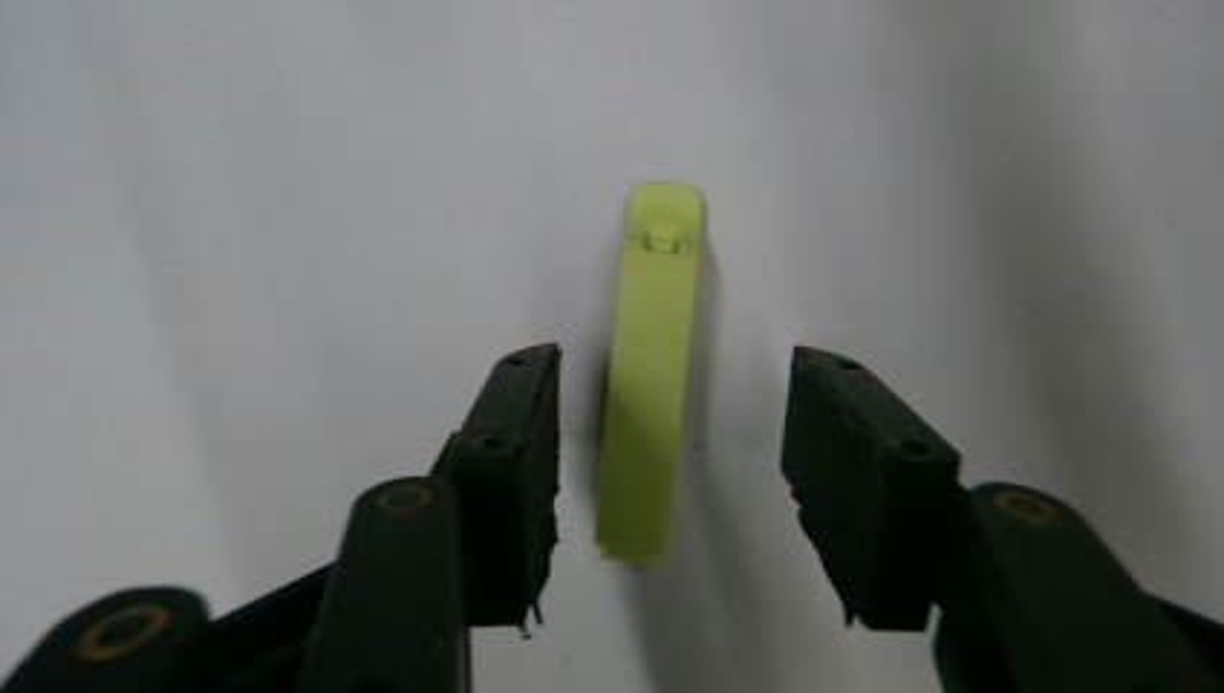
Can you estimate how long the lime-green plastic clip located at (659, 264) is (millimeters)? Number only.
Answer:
67
